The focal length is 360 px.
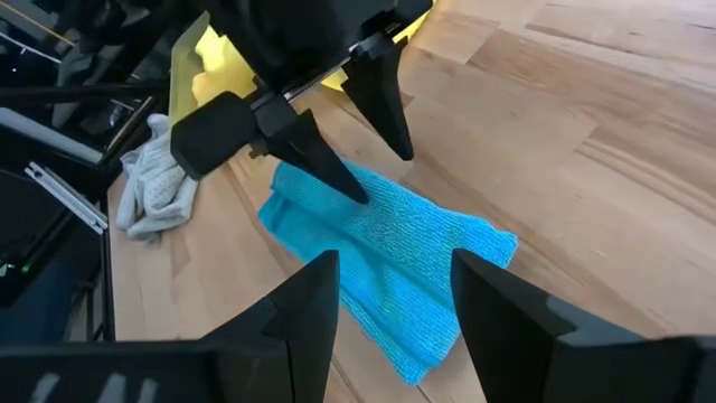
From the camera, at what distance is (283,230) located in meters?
0.308

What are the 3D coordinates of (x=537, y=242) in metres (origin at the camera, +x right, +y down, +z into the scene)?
(0.099, 0.022, 0.205)

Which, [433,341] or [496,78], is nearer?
[433,341]

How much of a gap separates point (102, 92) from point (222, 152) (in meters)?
0.568

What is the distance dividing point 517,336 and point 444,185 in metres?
0.194

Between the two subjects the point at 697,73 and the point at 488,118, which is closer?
the point at 697,73

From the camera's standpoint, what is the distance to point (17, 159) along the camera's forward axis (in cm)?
55.9

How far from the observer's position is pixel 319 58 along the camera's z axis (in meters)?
0.176

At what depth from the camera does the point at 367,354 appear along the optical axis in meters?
0.232

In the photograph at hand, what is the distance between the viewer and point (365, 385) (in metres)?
0.224

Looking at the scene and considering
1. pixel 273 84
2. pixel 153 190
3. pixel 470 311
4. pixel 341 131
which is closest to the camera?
pixel 470 311

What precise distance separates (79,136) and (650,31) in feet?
2.616

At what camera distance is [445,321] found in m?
0.198

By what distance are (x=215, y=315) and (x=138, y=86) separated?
0.480 meters

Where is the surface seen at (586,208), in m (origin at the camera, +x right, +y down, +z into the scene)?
(0.123, 0.003, 0.198)

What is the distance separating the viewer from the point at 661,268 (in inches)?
6.64

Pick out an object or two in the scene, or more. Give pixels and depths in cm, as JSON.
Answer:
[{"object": "turquoise towel", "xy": [392, 252], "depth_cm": 23.3}]

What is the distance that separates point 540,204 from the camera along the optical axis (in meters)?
0.213
